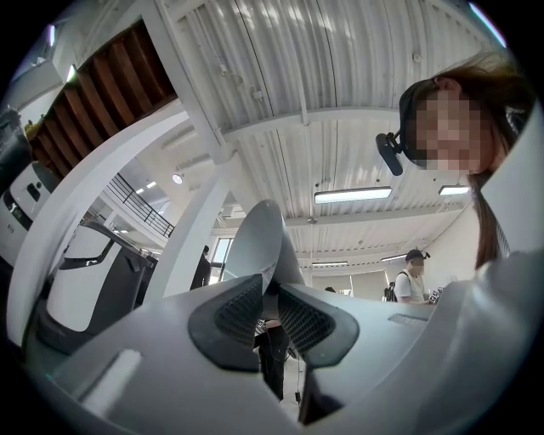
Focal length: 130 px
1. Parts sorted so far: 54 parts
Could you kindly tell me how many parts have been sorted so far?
So far, 54 parts have been sorted.
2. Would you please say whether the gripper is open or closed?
Slightly open
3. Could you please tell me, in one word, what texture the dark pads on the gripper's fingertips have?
Ridged
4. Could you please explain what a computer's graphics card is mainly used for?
A graphics card mainly processes and produces the images shown on a computer's display.
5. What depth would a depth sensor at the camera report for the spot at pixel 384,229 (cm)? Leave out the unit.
269
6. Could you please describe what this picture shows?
A fisheye view from a gripper shows its dark-padded fingers in a bright white indoor space with a corrugated ceiling, a long-haired person wearing a head-mounted device close by on the right, and others in the background.
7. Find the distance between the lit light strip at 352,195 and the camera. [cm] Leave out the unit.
163
